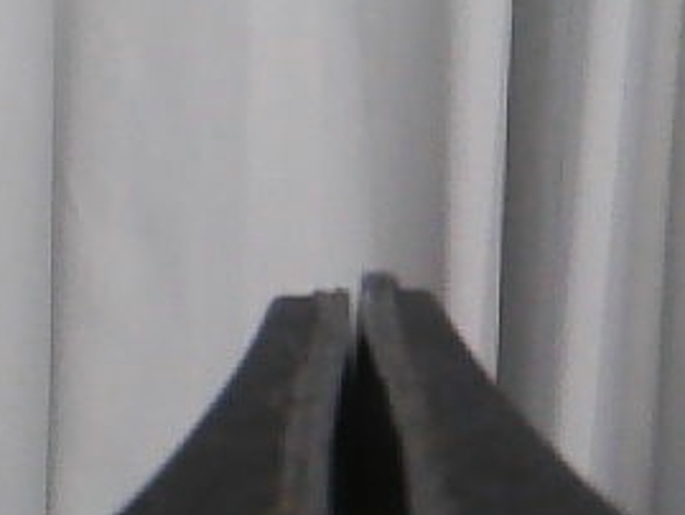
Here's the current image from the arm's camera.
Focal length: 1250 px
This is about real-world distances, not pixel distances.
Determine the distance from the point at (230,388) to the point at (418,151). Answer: 60.6 centimetres.
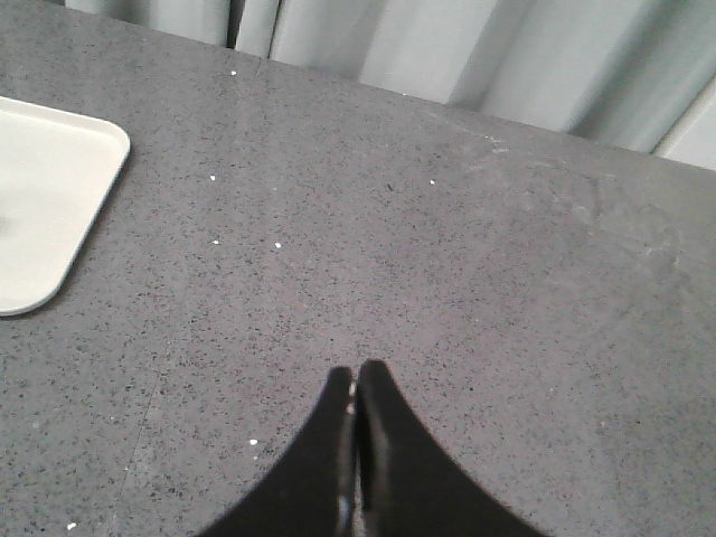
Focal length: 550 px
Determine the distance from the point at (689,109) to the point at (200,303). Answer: 66.7 centimetres.
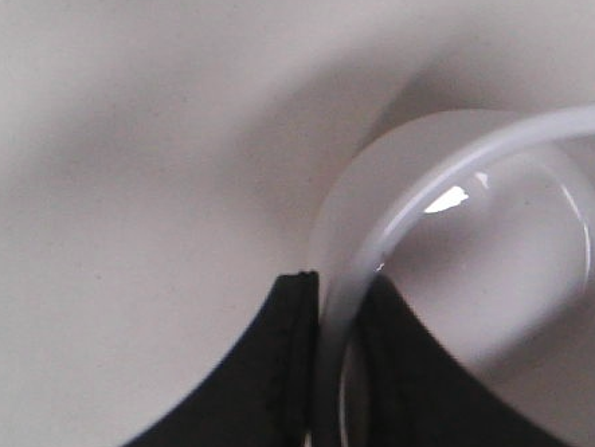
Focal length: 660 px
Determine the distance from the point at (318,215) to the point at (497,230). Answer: 5.1 centimetres.
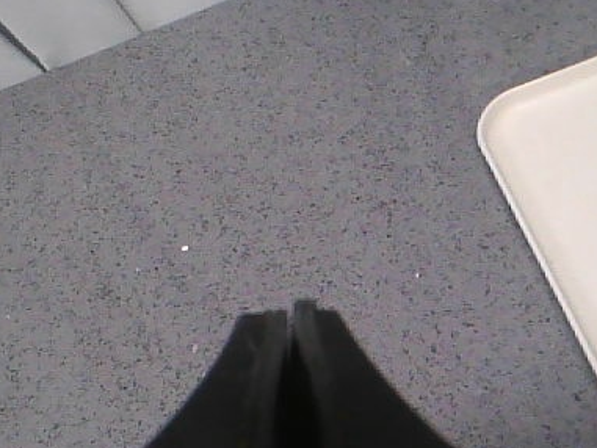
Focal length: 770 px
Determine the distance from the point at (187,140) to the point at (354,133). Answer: 12.8 centimetres.
